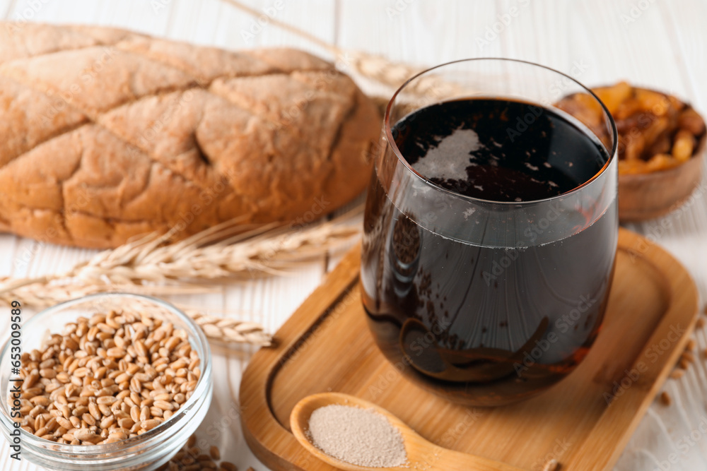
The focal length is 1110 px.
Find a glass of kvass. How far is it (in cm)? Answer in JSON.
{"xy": [491, 231], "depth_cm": 35.4}
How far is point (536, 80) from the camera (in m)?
0.42
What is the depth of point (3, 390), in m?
0.41
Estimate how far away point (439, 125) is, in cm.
39.0
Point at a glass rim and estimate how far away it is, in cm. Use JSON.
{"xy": [485, 201], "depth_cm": 34.8}
